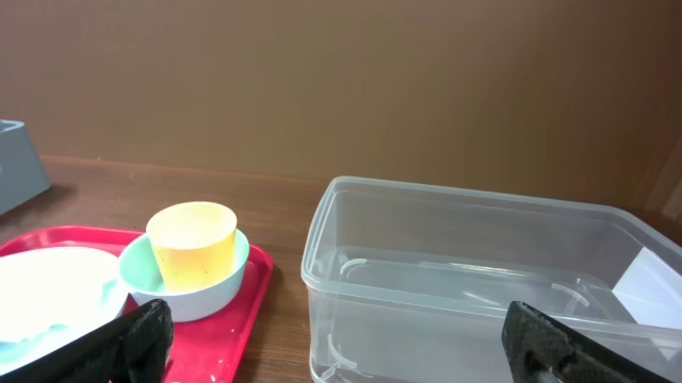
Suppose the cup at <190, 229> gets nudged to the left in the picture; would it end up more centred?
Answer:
no
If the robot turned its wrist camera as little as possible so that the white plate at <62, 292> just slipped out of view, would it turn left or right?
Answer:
right
